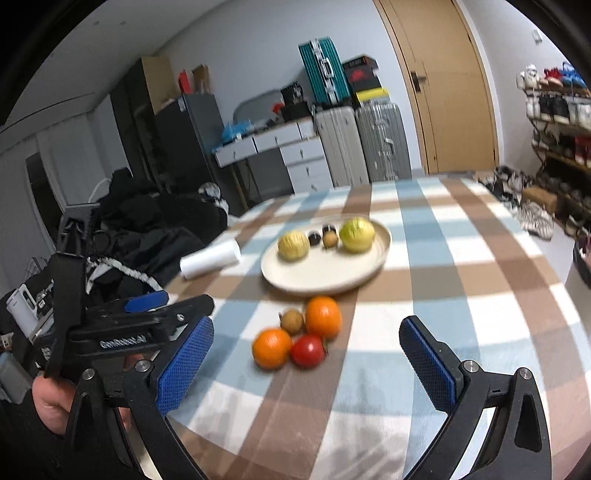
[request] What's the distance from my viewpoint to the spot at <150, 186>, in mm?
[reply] Approx. 797 mm.
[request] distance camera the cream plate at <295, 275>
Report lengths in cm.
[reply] Approx. 34.3 cm.
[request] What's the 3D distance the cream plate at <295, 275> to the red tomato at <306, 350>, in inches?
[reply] Approx. 6.2 in.
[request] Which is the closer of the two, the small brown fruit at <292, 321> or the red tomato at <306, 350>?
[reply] The red tomato.
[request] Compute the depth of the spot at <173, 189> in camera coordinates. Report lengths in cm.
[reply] Approx. 229.5 cm.
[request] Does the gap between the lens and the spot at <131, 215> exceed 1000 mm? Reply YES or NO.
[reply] NO.
